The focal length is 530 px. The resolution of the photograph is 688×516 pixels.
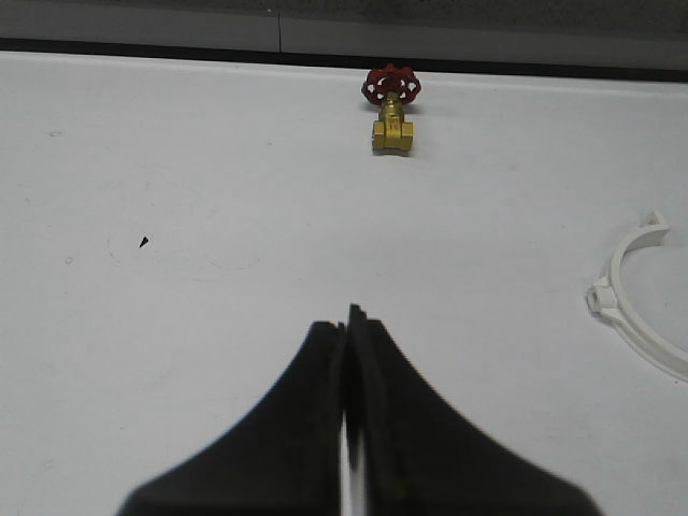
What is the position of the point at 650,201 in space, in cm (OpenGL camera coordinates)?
(25.1, 2.7, -43.6)

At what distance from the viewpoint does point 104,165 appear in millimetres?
435

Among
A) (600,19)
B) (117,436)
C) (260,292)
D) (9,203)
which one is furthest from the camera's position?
(600,19)

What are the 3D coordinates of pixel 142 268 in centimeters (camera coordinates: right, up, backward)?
(-14.3, -2.4, -37.4)

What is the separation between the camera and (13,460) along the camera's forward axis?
0.293 m

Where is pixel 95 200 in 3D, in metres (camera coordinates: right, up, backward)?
(-0.193, 0.026, -0.411)

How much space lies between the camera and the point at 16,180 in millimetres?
420

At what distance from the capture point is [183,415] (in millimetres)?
312

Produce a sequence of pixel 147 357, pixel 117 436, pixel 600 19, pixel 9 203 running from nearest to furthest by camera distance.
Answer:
pixel 117 436
pixel 147 357
pixel 9 203
pixel 600 19

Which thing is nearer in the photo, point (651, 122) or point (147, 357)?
point (147, 357)

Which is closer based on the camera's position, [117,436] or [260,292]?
[117,436]

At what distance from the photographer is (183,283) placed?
1.206ft

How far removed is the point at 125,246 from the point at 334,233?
0.502 feet

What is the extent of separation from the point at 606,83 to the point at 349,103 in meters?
0.261

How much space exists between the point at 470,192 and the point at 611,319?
0.141 metres

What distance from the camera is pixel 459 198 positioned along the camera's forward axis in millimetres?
429

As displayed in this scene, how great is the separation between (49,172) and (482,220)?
0.347 meters

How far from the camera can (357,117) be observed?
1.598ft

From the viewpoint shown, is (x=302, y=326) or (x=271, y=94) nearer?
(x=302, y=326)

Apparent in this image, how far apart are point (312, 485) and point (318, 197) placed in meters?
0.369

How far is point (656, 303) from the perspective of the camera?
37.4cm

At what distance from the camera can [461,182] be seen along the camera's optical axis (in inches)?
17.36

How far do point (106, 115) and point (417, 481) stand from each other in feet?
1.595
